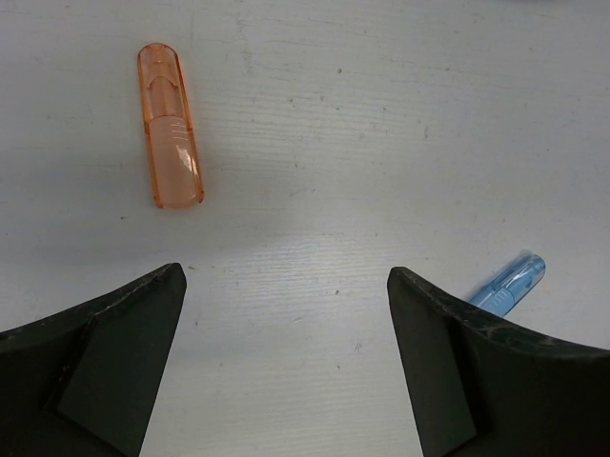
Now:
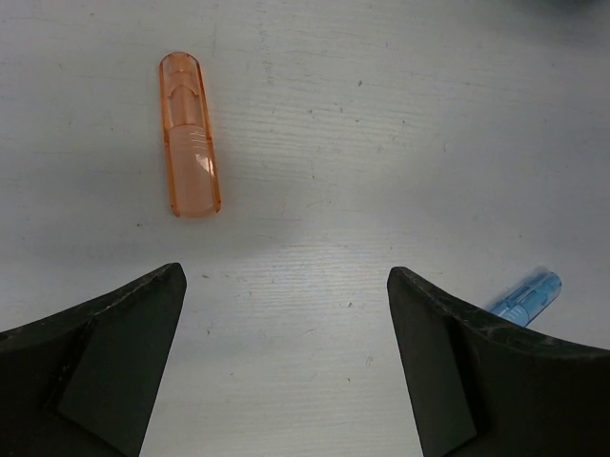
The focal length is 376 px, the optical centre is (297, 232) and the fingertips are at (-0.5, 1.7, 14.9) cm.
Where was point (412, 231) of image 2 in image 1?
[396, 218]
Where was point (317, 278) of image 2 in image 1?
[303, 266]
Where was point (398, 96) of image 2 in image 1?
[378, 83]
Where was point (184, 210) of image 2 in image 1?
[167, 202]
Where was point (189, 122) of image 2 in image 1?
[169, 113]
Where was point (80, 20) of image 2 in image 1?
[56, 13]
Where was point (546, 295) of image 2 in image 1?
[531, 278]
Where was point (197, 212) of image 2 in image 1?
[180, 203]
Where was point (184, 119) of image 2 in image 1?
[164, 110]
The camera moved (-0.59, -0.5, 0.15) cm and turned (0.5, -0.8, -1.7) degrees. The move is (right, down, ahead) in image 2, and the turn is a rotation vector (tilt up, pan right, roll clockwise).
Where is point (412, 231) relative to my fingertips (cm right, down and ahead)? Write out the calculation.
Same point in image 1: (396, 218)
Lens distortion: small
Without the rotation = (396, 218) rotated by (-0.5, 0.8, 1.7) degrees = (402, 224)
Disparity in x = 402 − 412 = -10 px
Pixels from centre = 402 − 297 = 105 px
Depth = (focal length × move right − pixels from centre × move ahead) ÷ disparity = (376 × (-0.59) − 105 × 0.15) ÷ (-10) = (-221.84 − 15.75) ÷ (-10) = -237.59 ÷ (-10) = 23.8 cm
Right of the camera = (x − centre x) × depth ÷ focal length = (412 − 297) × 23.8 ÷ 376 = 7.3 cm
Down from the camera = (y − centre y) × depth ÷ focal length = (231 − 232) × 23.8 ÷ 376 = -0.1 cm
Offset = (right, down, depth) − fingertips = (7.3, -0.1, 23.8) − (-0.5, 1.7, 14.9) = (7.8, -1.8, 8.9) cm
Is that point where the fingertips would close? no
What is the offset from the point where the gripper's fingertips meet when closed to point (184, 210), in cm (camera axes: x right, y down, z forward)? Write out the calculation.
Same point in image 1: (167, 202)
Lens distortion: small
Without the rotation = (167, 202) rotated by (-0.5, 0.8, 1.7) degrees = (174, 202)
Disparity in x = 174 − 184 = -10 px
Pixels from centre = 174 − 297 = -123 px
Depth = (focal length × move right − pixels from centre × move ahead) ÷ disparity = (376 × (-0.59) − (-123) × 0.15) ÷ (-10) = (-221.84 − (-18.45)) ÷ (-10) = -203.39 ÷ (-10) = 20.3 cm
Right of the camera = (x − centre x) × depth ÷ focal length = (184 − 297) × 20.3 ÷ 376 = -6.1 cm
Down from the camera = (y − centre y) × depth ÷ focal length = (210 − 232) × 20.3 ÷ 376 = -1.2 cm
Offset = (right, down, depth) − fingertips = (-6.1, -1.2, 20.3) − (-0.5, 1.7, 14.9) = (-5.6, -2.9, 5.4) cm
Is that point where the fingertips would close? no
